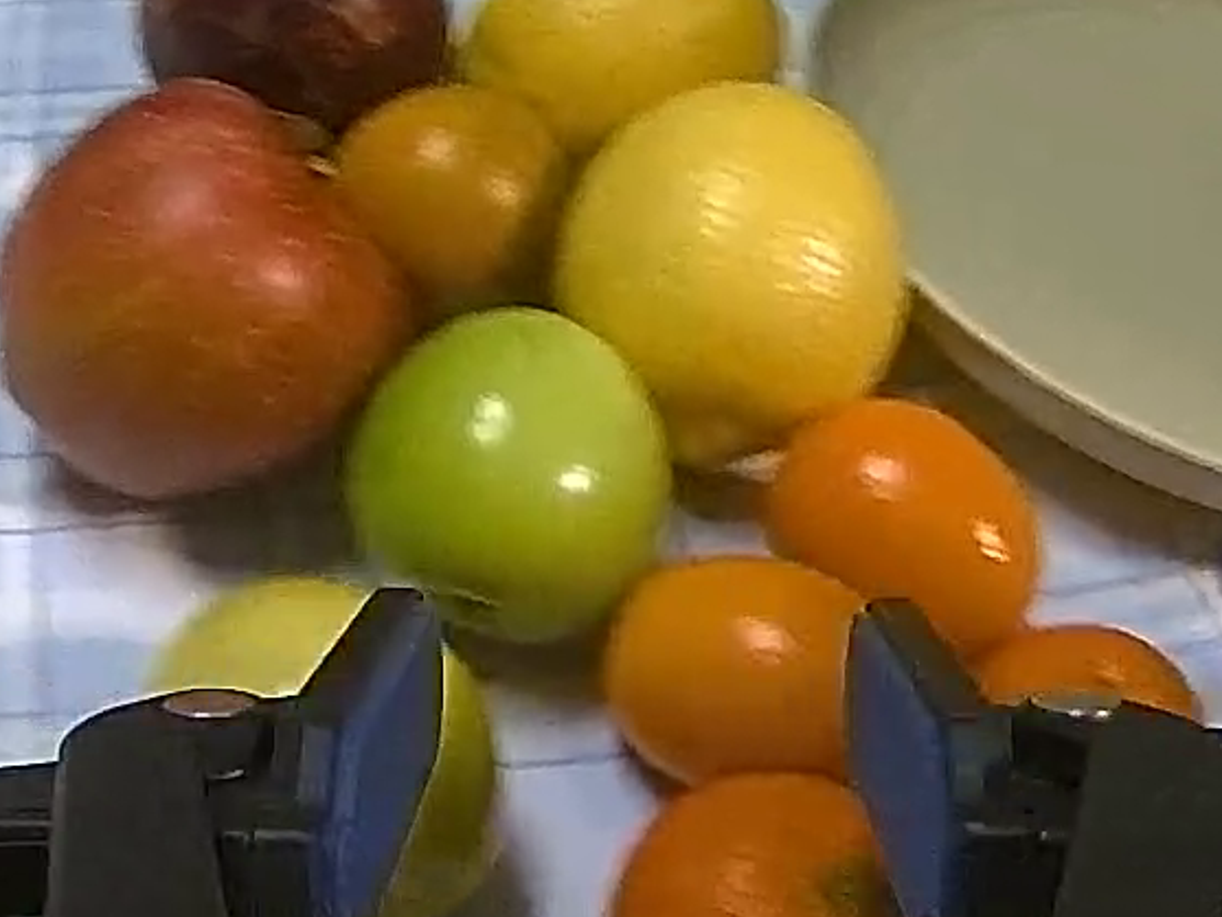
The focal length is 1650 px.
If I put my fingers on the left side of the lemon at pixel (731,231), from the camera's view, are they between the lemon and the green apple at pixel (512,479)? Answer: yes
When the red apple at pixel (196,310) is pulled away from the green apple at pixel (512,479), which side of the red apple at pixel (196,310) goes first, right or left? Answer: left
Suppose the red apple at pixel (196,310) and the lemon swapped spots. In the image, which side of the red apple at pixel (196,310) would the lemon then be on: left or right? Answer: left
